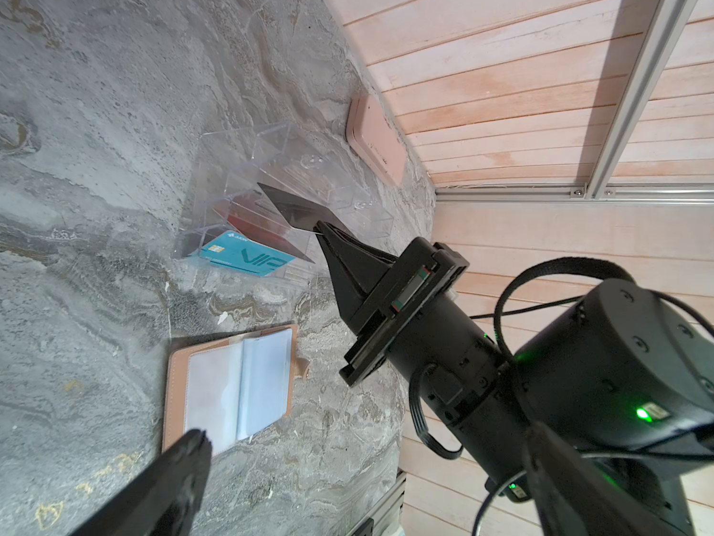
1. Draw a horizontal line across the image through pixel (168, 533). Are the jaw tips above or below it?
above
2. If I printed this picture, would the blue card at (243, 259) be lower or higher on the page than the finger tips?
higher
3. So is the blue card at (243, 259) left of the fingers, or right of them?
left
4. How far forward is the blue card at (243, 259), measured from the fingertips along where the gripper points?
approximately 0.188 meters
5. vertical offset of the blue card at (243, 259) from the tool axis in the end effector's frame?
0.041 meters down
